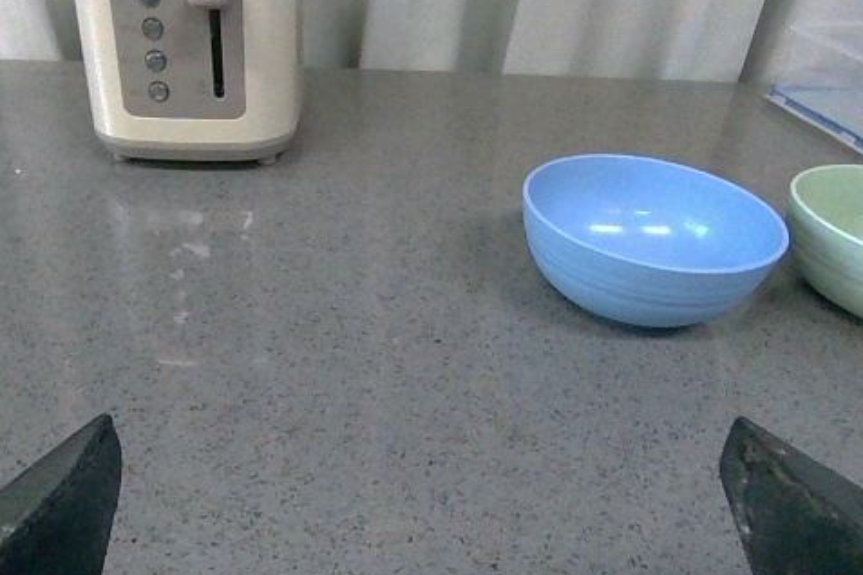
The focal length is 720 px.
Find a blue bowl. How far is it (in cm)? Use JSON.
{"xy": [650, 243], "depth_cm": 42.1}
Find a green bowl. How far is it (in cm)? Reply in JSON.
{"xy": [856, 217], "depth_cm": 44.0}
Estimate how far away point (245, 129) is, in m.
0.50
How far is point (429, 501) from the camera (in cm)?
27.4
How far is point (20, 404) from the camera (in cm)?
31.2
